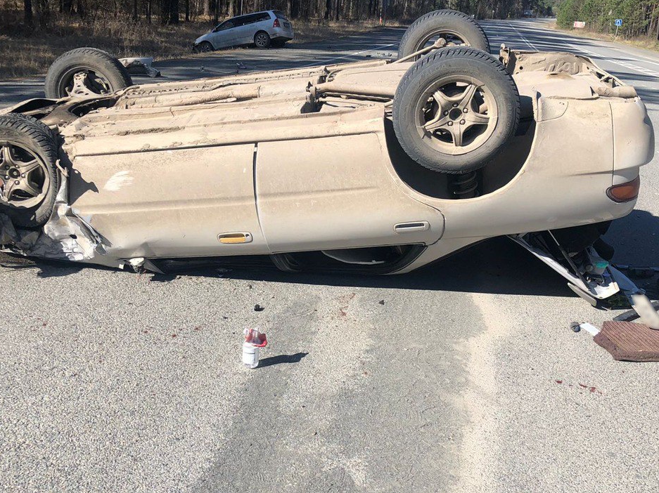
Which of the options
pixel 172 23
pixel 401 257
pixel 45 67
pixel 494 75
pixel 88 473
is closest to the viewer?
pixel 88 473

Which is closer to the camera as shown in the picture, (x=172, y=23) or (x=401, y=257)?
(x=401, y=257)

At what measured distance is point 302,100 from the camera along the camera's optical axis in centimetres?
500

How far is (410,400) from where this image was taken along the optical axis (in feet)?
11.8

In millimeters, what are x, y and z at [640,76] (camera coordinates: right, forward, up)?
(11359, 24631, 6236)

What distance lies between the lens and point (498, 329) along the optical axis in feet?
14.6

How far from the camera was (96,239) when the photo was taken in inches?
186

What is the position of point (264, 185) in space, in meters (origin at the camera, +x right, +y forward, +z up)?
(-0.42, 4.36, 0.40)

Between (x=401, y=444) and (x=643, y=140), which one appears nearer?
(x=401, y=444)

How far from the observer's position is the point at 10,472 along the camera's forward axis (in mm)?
2931

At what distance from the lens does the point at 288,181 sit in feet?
14.2

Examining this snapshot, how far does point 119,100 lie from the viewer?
5.70 m

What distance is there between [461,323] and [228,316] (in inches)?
61.4

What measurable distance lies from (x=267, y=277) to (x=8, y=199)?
6.41 ft

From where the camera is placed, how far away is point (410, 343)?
13.8ft

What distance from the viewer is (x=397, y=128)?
4231 mm

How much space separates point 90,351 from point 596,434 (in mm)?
2834

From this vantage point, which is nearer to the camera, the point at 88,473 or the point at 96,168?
the point at 88,473

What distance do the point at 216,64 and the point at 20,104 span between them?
1565 centimetres

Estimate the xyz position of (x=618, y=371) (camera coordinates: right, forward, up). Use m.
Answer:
(1.71, 4.00, -0.74)

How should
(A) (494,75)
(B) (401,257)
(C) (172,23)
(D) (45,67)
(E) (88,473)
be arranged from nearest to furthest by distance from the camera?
(E) (88,473) < (A) (494,75) < (B) (401,257) < (D) (45,67) < (C) (172,23)

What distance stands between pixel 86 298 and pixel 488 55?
10.3ft

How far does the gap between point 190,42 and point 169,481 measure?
97.3 feet
